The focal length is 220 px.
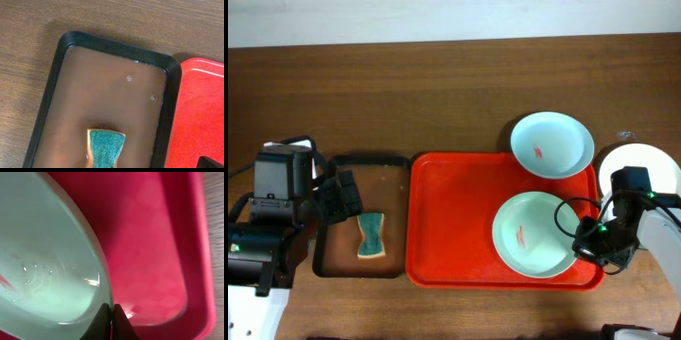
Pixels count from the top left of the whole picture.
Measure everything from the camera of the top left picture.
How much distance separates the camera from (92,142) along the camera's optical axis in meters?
0.30

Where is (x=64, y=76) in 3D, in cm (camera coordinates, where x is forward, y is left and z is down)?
(33.7, 7.6, -1.2)

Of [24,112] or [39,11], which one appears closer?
[24,112]

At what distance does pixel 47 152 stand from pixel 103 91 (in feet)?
0.41

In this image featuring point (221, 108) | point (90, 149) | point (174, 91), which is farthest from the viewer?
point (221, 108)

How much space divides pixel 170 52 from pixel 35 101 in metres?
0.24

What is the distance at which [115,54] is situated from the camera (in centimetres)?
35.5

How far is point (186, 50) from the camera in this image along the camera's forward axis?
0.39 meters

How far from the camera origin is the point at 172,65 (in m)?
0.34

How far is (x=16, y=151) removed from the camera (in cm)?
30.6

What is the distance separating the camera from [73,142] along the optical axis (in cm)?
31.9

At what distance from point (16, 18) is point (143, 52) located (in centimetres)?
21.6

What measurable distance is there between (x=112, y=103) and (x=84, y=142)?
0.244 feet

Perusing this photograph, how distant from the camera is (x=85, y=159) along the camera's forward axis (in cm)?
31.6

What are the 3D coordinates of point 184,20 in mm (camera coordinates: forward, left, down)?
(398, -126, -111)

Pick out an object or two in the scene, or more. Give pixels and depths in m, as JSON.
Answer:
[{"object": "black tray", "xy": [44, 106], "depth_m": 0.304}, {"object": "sponge", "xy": [103, 163], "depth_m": 0.294}]

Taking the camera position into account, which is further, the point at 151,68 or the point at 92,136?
the point at 151,68

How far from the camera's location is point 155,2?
0.40 meters
